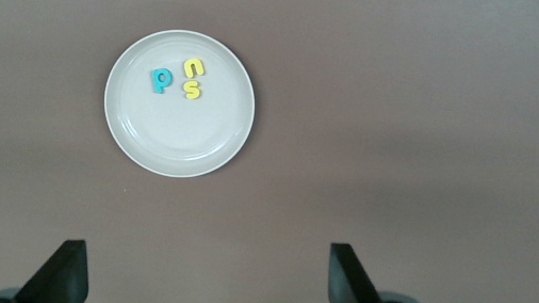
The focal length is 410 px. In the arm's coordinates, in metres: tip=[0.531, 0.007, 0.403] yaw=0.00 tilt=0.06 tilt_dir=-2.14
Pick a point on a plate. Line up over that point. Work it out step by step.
Plate: pixel (178, 95)
Where the gripper would land: (238, 96)
Gap right in the image ≈ -0.081 m
Gap up in the image ≈ 0.002 m
Image right, in the arm's axes = (cos(yaw), sin(yaw)) = (cos(0.00), sin(0.00)) = (1.000, 0.000)
Image up, in the arm's axes = (-sin(yaw), cos(yaw)) = (0.000, 1.000)
Move = gap right · image right + gap up · image up = -0.081 · (1.000, 0.000) + 0.002 · (0.000, 1.000) = (-0.081, 0.002) m
Target = tip + move = (0.531, 0.007) + (-0.081, 0.002) = (0.450, 0.009) m
Distance to move = √((-0.081)² + 0.002²) = 0.081 m
Lined up before the move (within 0.02 m)? 0.081 ≥ 0.02, so no
